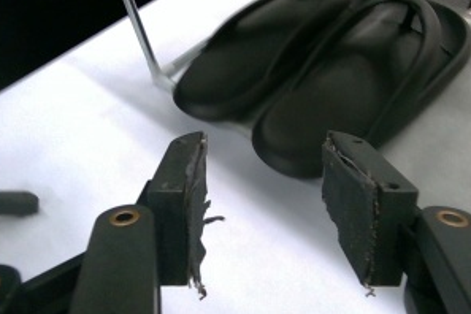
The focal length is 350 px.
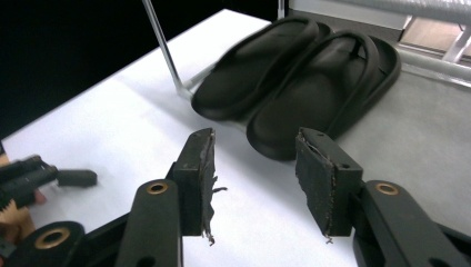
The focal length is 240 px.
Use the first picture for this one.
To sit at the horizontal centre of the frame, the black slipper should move left.
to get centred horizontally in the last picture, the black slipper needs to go left.
